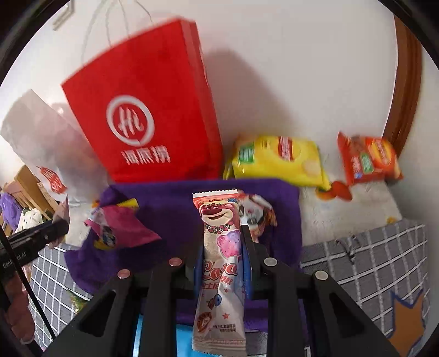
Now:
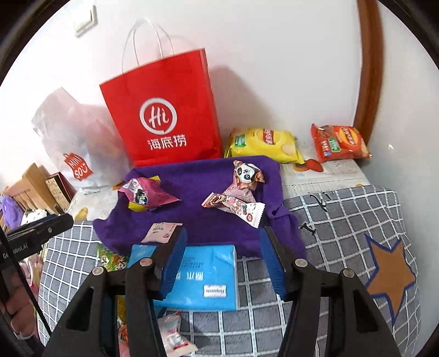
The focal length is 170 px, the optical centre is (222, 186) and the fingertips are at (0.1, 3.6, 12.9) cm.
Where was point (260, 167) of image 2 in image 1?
[271, 200]
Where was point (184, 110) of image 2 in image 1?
[162, 113]
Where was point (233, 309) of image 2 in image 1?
out of view
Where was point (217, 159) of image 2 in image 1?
[213, 180]
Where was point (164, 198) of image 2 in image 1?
[140, 237]
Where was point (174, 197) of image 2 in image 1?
[154, 233]
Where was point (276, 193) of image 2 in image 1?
[292, 238]
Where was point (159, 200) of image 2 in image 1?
[133, 239]
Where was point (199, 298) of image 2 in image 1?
out of view
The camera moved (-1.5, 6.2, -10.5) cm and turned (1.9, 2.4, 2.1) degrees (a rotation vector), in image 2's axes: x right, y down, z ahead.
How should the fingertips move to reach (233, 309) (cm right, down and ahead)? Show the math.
Match in image 1: out of view, so can't triangulate
Depth ~ 15.4 cm
Right of the camera ~ 1.2 cm
Down from the camera ~ 13.7 cm
From the fingertips = (right, down, depth) - fingertips = (1.2, 13.7, 15.4) - (0.1, 3.6, 12.9) = (1.1, 10.1, 2.5) cm
Between the fingers? no
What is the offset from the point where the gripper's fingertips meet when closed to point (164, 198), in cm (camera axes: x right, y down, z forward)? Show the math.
Match in image 1: (140, 237)
Lens distortion: too large to triangulate
Depth ~ 31.9 cm
Right of the camera ~ -11.4 cm
Down from the camera ~ 2.4 cm
From the fingertips = (right, down, depth) - fingertips = (-11.4, 2.4, 31.9) - (0.1, 3.6, 12.9) = (-11.5, -1.2, 19.0) cm
Between the fingers? no
